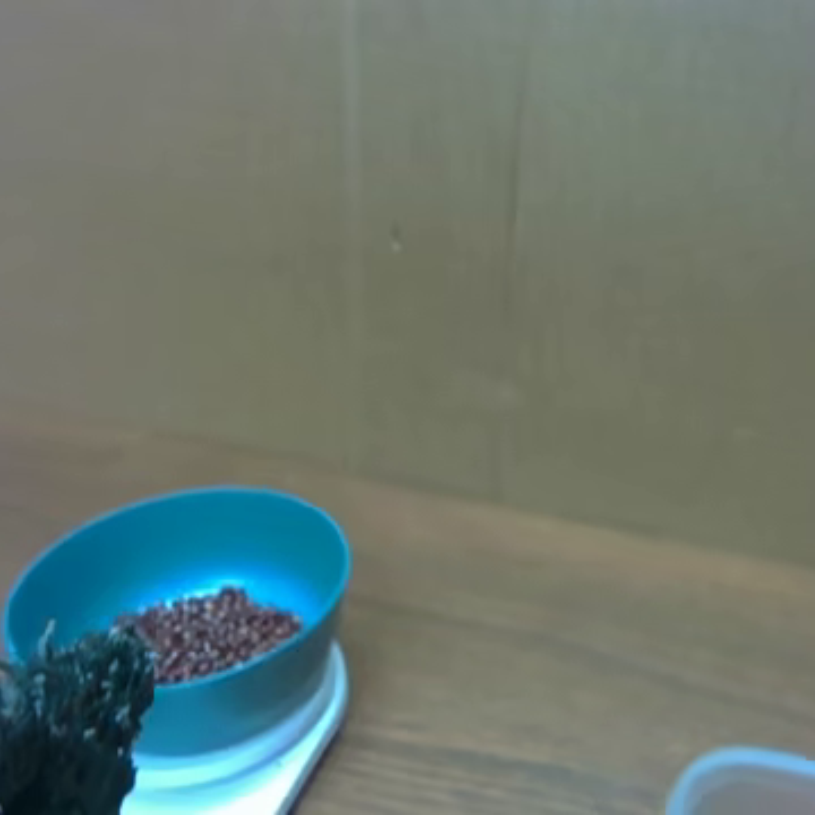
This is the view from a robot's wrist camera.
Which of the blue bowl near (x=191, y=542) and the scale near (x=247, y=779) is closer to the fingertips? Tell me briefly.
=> I'd say the scale.
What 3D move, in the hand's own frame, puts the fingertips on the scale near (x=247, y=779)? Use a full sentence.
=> It's 132 mm to the left, 251 mm down and 181 mm forward in the gripper's frame.
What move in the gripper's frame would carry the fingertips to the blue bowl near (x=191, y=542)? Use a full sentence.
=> Move the gripper 202 mm to the left, 198 mm down and 308 mm forward.
